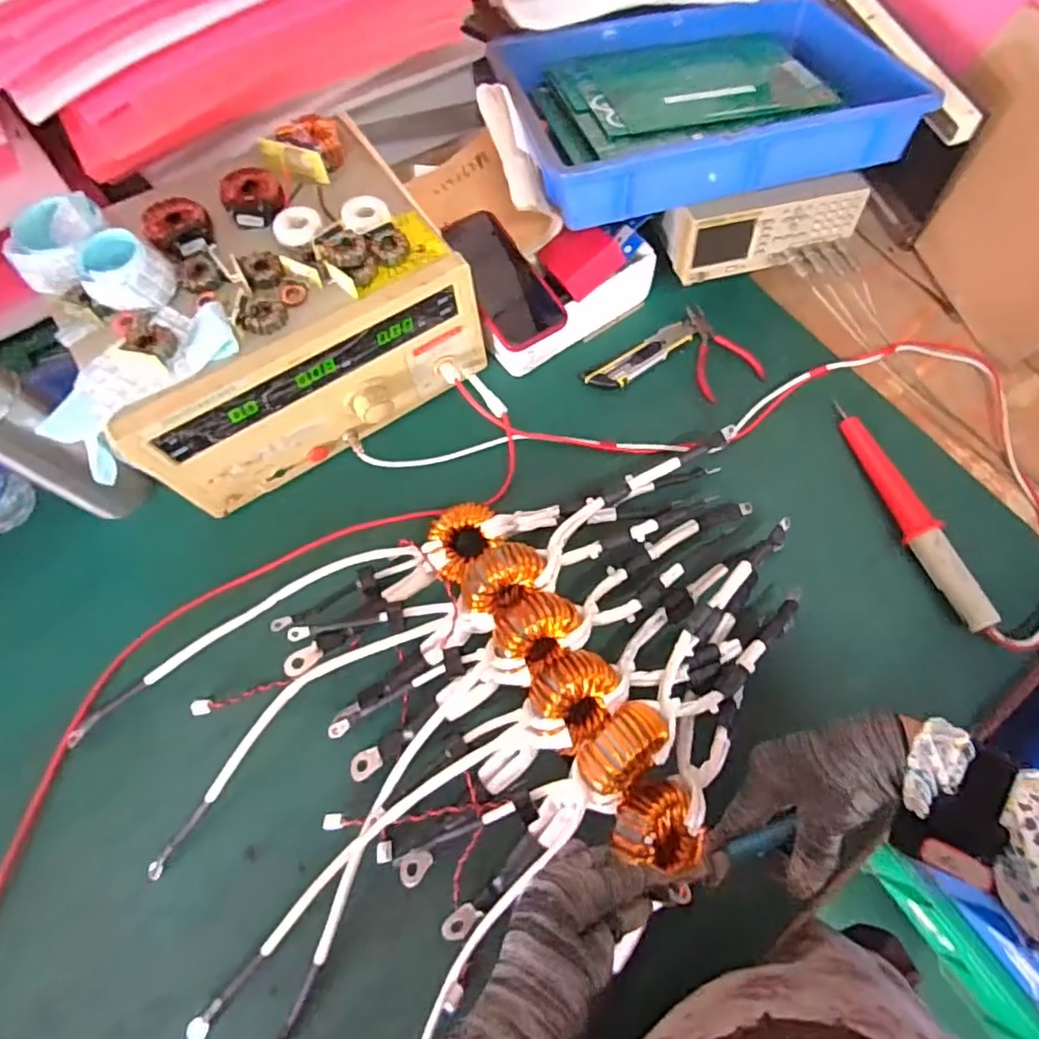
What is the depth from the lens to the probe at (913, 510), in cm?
61.6
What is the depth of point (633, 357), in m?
0.70
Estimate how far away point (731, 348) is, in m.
0.71
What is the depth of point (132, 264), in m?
0.46
